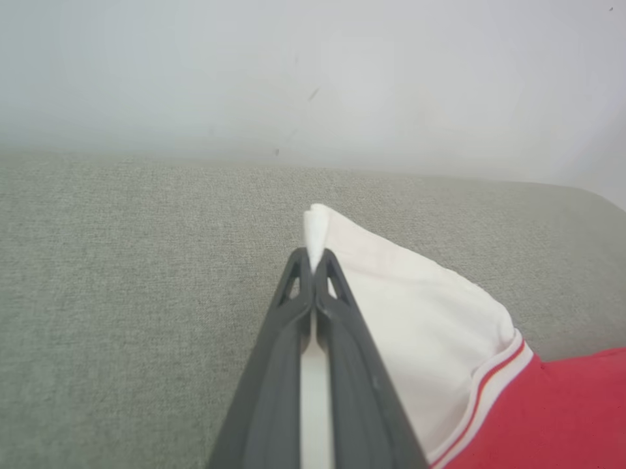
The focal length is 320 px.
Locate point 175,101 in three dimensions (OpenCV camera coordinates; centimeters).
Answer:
(-15.7, -15.3, 35.6)

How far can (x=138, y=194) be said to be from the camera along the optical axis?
189 mm

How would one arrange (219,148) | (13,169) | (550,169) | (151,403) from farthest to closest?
(550,169), (219,148), (13,169), (151,403)

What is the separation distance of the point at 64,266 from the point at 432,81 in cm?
47.5

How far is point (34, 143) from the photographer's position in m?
0.33

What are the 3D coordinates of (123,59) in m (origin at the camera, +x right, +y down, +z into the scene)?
(-0.191, -0.177, 0.310)

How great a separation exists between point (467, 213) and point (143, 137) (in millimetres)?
372

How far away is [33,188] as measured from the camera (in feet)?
0.55

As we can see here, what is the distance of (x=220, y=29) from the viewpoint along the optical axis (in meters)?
0.32

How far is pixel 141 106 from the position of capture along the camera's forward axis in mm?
347

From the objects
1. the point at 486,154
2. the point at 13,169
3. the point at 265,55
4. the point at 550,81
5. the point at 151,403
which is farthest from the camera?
the point at 486,154

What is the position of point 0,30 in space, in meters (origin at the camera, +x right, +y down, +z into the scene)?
(-0.280, -0.184, 0.259)

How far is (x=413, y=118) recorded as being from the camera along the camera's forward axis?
1.585 feet

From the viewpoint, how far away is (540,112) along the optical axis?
1.781 ft

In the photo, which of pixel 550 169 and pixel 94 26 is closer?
pixel 94 26

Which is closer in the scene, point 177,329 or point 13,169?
point 177,329

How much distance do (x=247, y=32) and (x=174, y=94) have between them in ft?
0.34

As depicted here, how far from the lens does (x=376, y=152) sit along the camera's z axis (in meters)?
0.51

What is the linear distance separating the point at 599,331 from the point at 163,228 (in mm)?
332

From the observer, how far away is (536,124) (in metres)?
0.56

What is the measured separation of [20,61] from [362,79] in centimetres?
36.9

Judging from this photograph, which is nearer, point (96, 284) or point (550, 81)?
point (96, 284)

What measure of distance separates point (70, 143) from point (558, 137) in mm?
780
